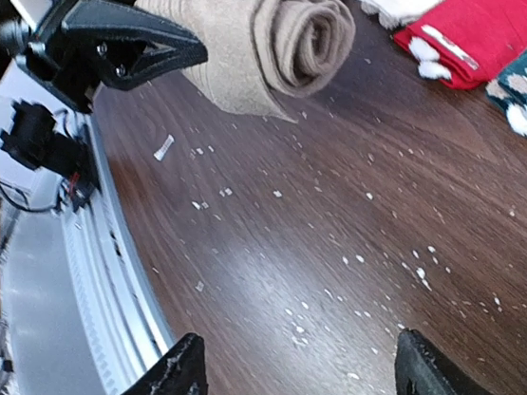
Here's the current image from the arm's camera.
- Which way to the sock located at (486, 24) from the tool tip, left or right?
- Right.
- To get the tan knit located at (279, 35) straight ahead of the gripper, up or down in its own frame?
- Up.
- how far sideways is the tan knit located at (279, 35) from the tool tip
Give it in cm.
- 0.8 cm left.
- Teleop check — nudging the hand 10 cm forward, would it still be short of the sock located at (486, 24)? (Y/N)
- Y.
